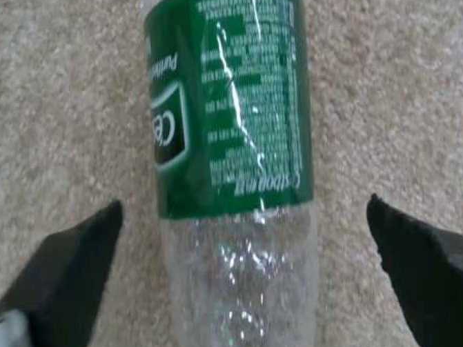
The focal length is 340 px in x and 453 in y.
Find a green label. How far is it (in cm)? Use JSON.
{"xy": [225, 39], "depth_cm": 10.2}
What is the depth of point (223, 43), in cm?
10.2
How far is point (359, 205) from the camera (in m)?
0.165
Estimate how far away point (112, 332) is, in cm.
15.7
